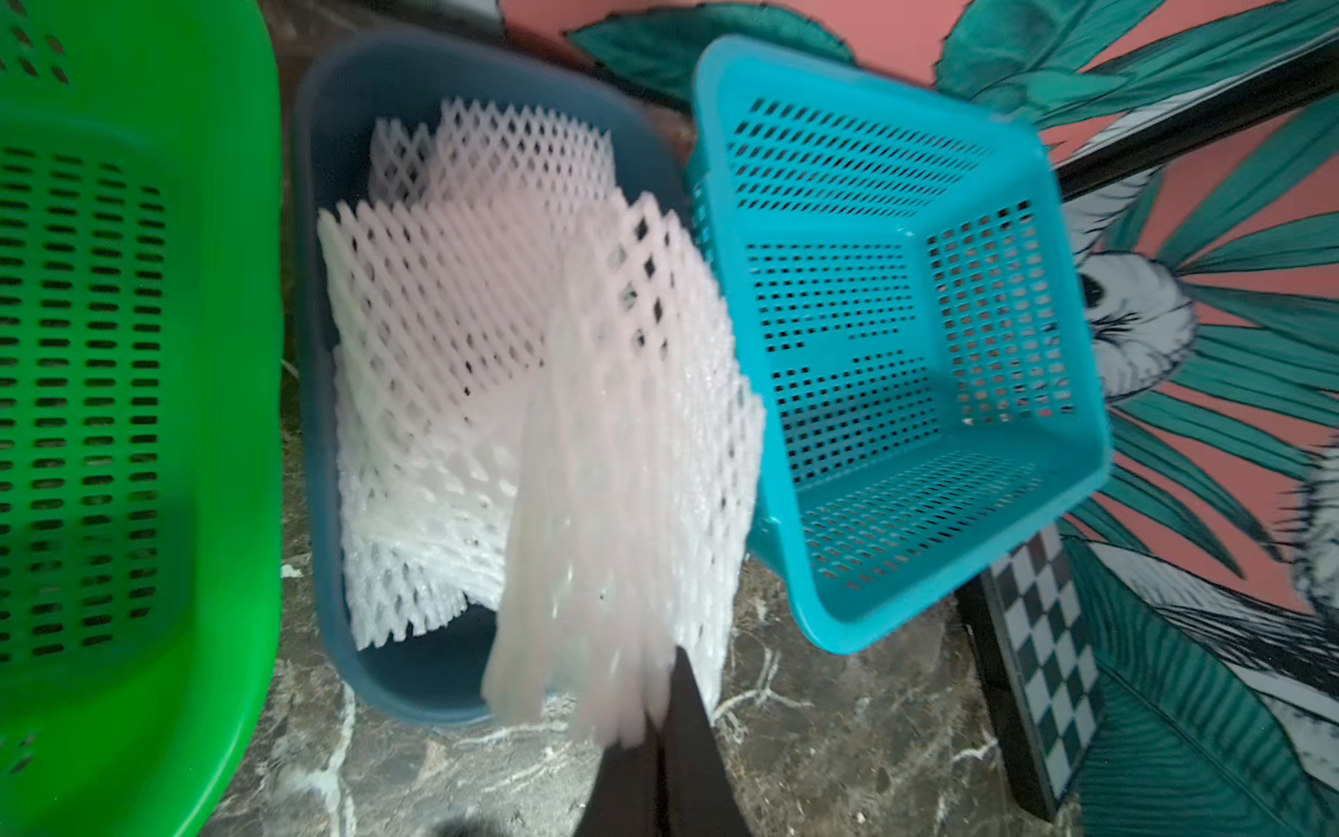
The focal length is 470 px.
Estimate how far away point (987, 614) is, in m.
0.401
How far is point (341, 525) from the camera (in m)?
0.155
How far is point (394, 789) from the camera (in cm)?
20.7
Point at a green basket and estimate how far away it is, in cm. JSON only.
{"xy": [141, 326], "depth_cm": 18.2}
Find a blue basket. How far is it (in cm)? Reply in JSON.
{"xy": [876, 201], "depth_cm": 38.2}
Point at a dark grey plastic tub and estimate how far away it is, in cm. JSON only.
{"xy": [388, 74], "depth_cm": 19.1}
